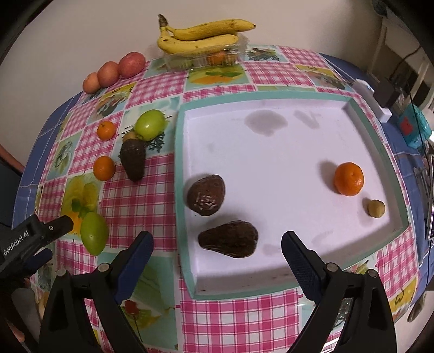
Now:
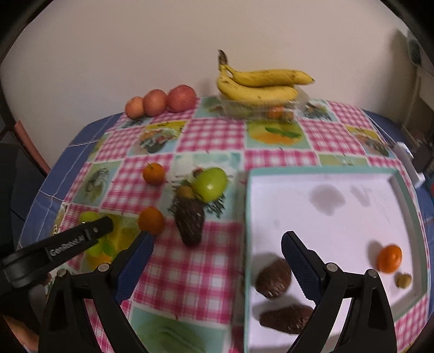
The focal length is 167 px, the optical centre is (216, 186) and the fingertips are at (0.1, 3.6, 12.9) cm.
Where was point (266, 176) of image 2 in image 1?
[199, 109]
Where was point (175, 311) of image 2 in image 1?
[128, 244]
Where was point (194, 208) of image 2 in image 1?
[133, 145]
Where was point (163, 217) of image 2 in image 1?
[114, 163]
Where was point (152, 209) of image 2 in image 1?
[103, 157]
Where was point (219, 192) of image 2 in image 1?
[157, 129]
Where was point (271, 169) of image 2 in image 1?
[203, 101]
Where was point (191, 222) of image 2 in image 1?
[132, 157]
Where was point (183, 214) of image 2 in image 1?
[125, 153]
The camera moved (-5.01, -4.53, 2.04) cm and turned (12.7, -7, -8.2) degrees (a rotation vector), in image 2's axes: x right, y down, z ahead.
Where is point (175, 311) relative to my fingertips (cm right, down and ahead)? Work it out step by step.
In image 1: (128, 244)
Lens distortion: too large to triangulate
Depth ≈ 14.3 cm
Right of the camera ≈ -4.5 cm
Down from the camera ≈ 13.8 cm
Offset = (right, down, depth) - fingertips = (-4.5, 13.8, 14.3) - (0.1, 3.6, 12.9) = (-4.6, 10.2, 1.4) cm
Between the fingers? no
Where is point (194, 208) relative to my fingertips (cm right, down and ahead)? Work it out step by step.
In image 1: (133, 145)
Lens distortion: too large to triangulate
Depth ≈ 18.7 cm
Right of the camera = (x - centre x) × depth / focal length = (194 - 216) × 18.7 / 167 = -2.5 cm
Down from the camera = (y - centre y) × depth / focal length = (208 - 186) × 18.7 / 167 = 2.5 cm
Offset = (right, down, depth) - fingertips = (-2.5, 2.5, 18.7) - (0.1, 3.6, 12.9) = (-2.6, -1.1, 5.8) cm
Between the fingers? no
